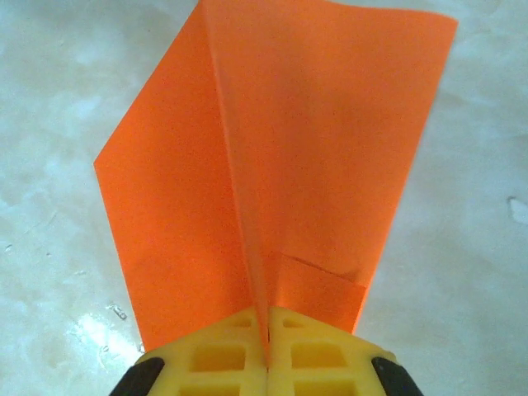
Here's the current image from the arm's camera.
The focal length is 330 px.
The planar move that aligns the end effector with the orange paper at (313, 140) is 1.7 cm right and 4.3 cm up.
From where the picture was taken, the orange paper is about 11.1 cm away.
